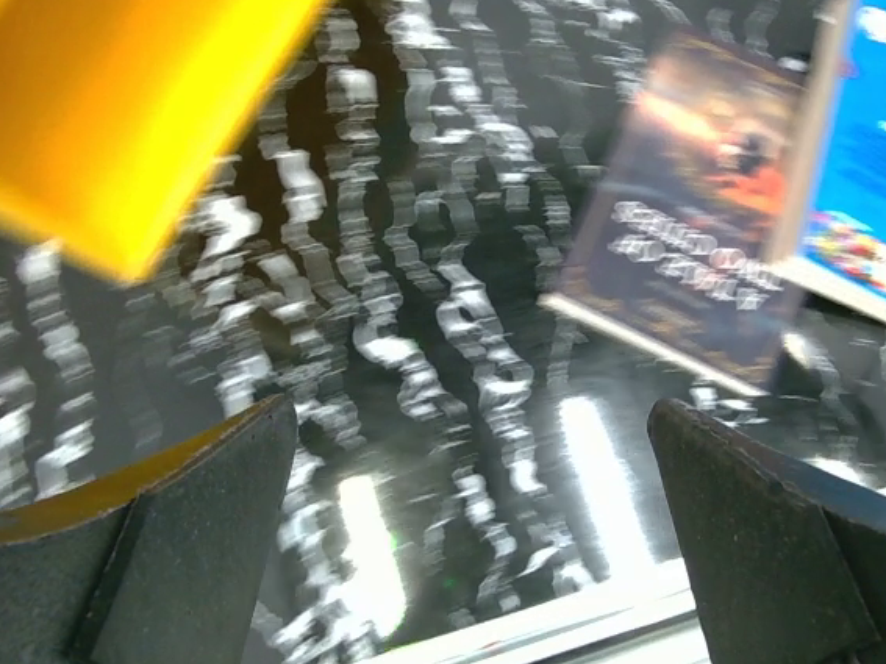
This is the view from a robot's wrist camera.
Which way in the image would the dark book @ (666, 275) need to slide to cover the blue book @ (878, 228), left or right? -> Right
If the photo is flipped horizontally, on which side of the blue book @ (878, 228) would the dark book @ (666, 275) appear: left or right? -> Right
